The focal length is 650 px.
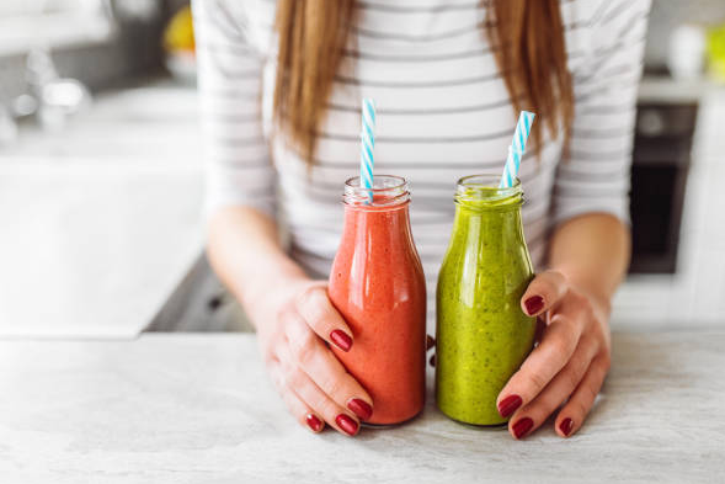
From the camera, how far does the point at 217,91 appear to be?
0.84 meters

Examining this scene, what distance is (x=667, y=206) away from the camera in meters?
2.26

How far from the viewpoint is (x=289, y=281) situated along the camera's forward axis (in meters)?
0.67

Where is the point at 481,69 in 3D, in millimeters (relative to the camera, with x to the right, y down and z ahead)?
(145, -210, 796)

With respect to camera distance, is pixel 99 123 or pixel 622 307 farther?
pixel 622 307

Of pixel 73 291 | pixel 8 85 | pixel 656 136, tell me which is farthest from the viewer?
pixel 656 136

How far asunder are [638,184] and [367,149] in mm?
2025

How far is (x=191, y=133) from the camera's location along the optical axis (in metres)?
1.71

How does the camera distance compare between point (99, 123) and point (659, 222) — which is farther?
point (659, 222)

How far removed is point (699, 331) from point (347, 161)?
45 centimetres

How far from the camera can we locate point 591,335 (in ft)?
1.85

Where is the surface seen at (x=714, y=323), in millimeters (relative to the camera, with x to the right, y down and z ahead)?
(1265, 292, 2360)

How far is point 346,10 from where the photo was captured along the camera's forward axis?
780 millimetres

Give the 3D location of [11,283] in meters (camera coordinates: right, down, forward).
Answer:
(-0.47, 0.06, 0.87)

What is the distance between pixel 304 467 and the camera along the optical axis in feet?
1.61

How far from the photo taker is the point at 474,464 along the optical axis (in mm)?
491

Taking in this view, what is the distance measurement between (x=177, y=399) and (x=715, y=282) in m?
2.23

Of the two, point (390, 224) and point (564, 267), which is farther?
point (564, 267)

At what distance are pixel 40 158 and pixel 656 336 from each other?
1290mm

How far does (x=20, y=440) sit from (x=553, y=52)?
26.7 inches

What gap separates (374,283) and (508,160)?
0.43 ft

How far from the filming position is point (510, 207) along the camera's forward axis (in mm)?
478

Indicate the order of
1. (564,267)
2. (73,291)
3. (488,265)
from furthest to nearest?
(73,291), (564,267), (488,265)
